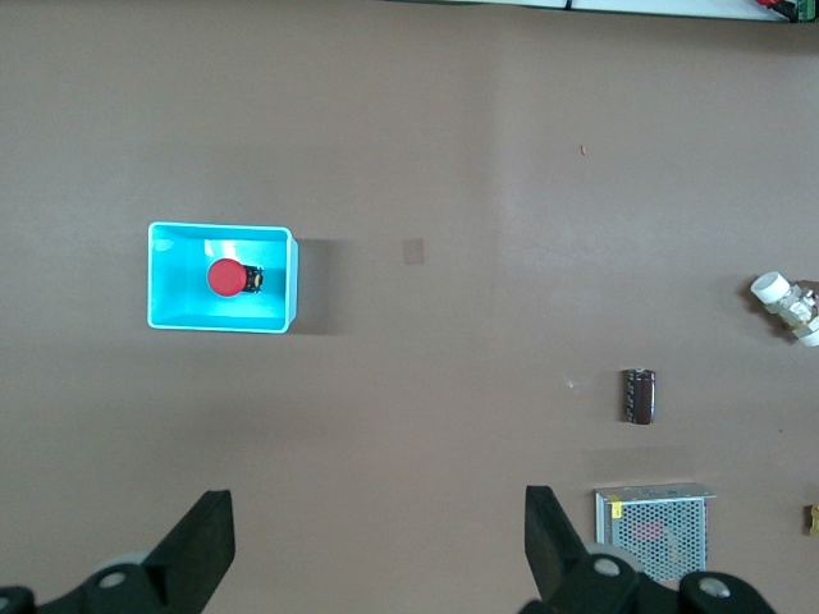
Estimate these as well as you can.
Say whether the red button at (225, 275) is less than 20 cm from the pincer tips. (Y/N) N
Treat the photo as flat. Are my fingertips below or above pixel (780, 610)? above
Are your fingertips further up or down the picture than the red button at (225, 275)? down
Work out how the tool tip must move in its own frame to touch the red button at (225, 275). left by 17.8 cm / up by 7.0 cm / forward by 33.7 cm
